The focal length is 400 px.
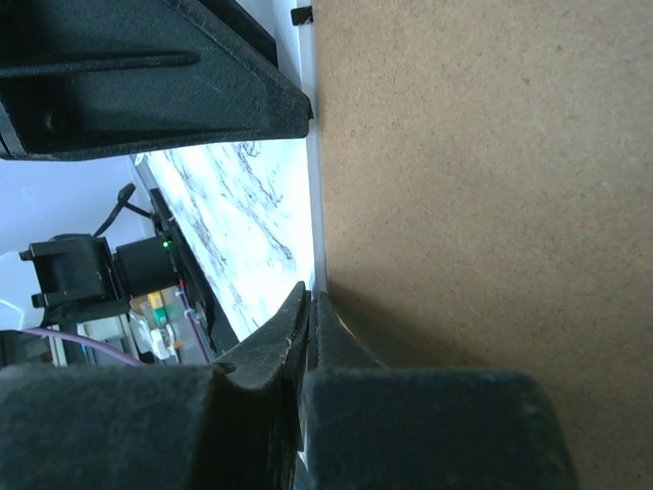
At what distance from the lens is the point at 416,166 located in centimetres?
9.9

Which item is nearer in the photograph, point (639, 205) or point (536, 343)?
point (639, 205)

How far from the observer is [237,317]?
336 mm

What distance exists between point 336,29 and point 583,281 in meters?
0.087

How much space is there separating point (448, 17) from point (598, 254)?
53mm

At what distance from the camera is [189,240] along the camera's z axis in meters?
0.419

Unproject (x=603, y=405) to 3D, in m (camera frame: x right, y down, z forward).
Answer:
(0.053, 0.031, 0.077)

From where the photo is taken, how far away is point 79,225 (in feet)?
2.275

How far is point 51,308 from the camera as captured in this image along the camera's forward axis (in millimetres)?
370

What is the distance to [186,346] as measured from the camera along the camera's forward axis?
2.378 feet

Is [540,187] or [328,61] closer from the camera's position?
[540,187]

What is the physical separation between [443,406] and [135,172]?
2.169 ft

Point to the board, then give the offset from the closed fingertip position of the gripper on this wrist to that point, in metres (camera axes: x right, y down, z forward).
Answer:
(480, 204), offset (0.038, -0.029, -0.063)

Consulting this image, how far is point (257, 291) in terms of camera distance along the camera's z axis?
0.266 metres

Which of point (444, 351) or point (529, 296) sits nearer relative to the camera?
point (529, 296)

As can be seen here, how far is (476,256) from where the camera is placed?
9.2 cm

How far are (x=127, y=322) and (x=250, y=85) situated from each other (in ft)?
7.928

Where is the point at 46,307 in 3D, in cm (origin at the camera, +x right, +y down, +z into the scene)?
(-26.0, 5.5, 36.3)
